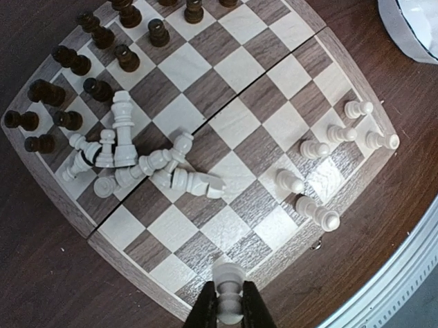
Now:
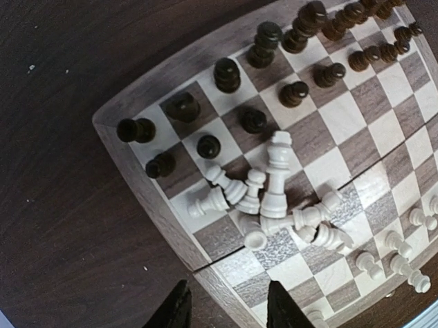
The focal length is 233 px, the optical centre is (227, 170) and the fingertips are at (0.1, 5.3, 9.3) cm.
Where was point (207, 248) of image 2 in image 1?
[90, 211]
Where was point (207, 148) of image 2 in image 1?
[59, 117]
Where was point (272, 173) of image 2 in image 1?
[117, 127]
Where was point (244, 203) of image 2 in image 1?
[100, 159]
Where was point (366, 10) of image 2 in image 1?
out of view
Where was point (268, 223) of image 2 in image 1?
[120, 173]
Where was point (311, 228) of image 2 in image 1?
[166, 174]
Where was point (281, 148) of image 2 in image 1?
[120, 103]
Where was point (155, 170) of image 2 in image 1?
[29, 145]
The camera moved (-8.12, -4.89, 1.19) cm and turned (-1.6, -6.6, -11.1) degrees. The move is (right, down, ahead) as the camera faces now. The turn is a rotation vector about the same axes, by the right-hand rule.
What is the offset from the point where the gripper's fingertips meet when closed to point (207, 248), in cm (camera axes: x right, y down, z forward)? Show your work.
Same point in image 1: (90, 211)
Lens distortion: too large to triangulate
Depth by eye ≈ 16.6 cm
Right of the camera ≈ -1.5 cm
Down from the camera ≈ 5.7 cm
Offset = (right, down, depth) - fingertips = (-1.5, 5.7, 16.6) - (0.1, 5.3, 9.3) = (-1.6, 0.4, 7.3) cm
Is that point where the fingertips would close? no
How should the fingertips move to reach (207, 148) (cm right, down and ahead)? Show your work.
Same point in image 1: (59, 117)
Lens distortion: too large to triangulate
Depth by eye ≈ 12.9 cm
Right of the camera = (x - centre x) · depth / focal length = (207 - 227) · 12.9 / 233 = -1.1 cm
Down from the camera = (y - centre y) · depth / focal length = (148 - 170) · 12.9 / 233 = -1.2 cm
Offset = (right, down, depth) - fingertips = (-1.1, -1.2, 12.9) - (0.1, 5.3, 9.3) = (-1.2, -6.5, 3.6) cm
Is that point where the fingertips would close? no
